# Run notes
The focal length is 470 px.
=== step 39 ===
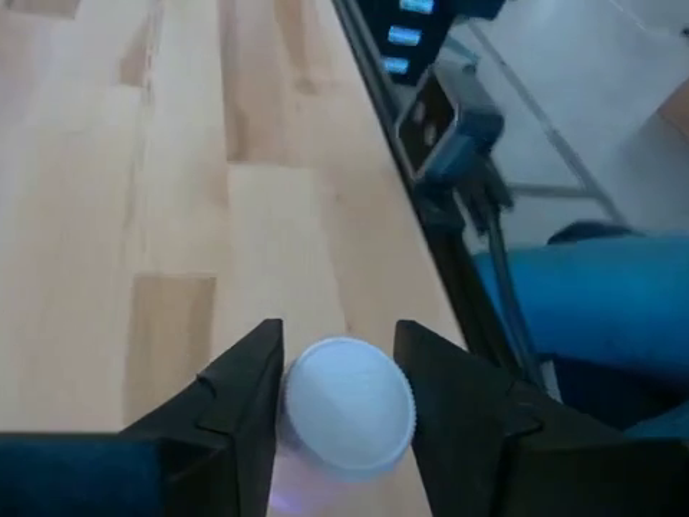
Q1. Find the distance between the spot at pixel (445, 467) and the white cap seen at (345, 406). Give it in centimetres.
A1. about 2.0 centimetres

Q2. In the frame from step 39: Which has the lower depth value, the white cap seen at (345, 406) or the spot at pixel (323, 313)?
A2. the white cap seen at (345, 406)

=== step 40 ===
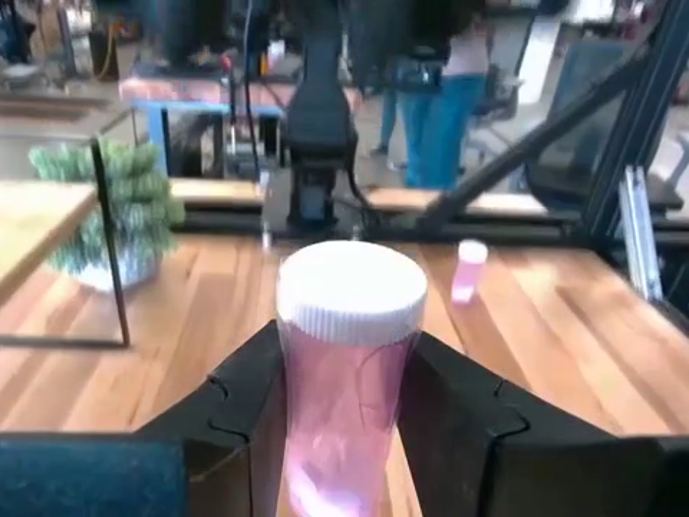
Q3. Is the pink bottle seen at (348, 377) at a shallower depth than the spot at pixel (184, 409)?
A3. no

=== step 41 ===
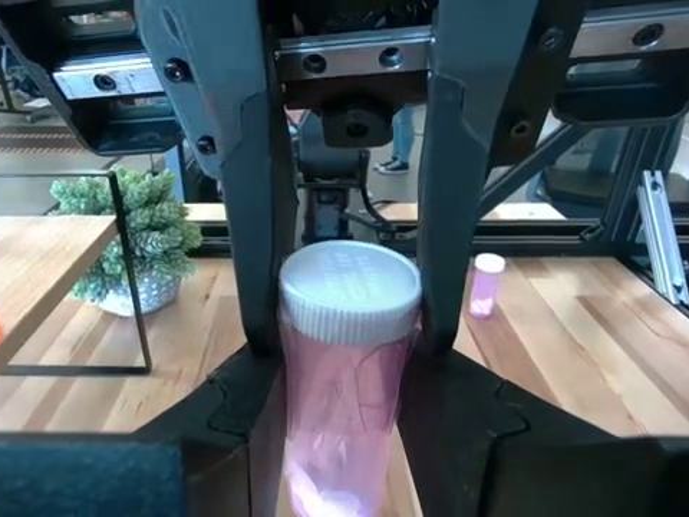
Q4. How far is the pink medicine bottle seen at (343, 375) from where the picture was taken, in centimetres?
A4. about 8.9 centimetres

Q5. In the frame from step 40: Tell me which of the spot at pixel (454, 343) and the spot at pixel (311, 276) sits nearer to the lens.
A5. the spot at pixel (311, 276)

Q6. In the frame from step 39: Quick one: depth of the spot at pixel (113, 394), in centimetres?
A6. about 14.4 centimetres

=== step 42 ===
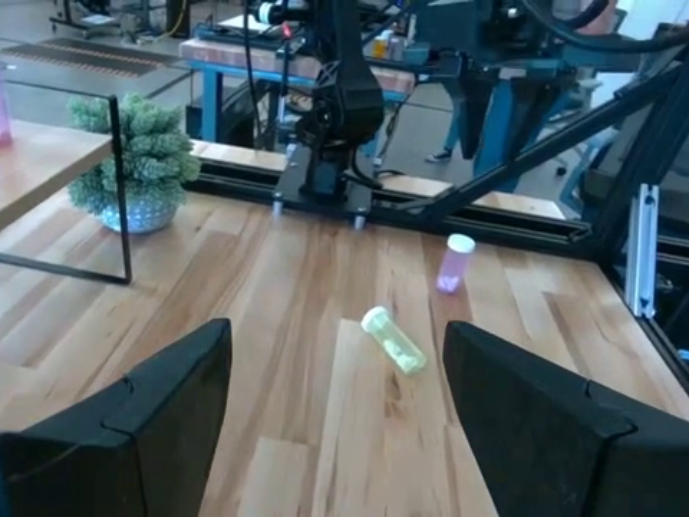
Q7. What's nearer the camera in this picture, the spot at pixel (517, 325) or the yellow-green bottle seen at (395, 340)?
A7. the yellow-green bottle seen at (395, 340)

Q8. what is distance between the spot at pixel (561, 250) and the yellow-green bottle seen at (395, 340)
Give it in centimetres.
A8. about 32.0 centimetres

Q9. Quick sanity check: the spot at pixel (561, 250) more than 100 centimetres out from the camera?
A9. no

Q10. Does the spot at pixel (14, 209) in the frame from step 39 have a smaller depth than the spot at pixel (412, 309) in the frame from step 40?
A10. no

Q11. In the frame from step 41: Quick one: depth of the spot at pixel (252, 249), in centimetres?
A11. about 9.2 centimetres

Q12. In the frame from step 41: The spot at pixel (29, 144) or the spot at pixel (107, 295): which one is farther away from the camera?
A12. the spot at pixel (29, 144)

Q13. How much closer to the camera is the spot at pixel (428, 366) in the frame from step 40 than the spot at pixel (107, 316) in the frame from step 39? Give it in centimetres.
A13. 7.7 centimetres

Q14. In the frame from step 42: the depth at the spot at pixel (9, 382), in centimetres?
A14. about 31.9 centimetres

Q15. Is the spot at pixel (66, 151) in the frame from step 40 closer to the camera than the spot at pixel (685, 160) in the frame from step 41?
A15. yes

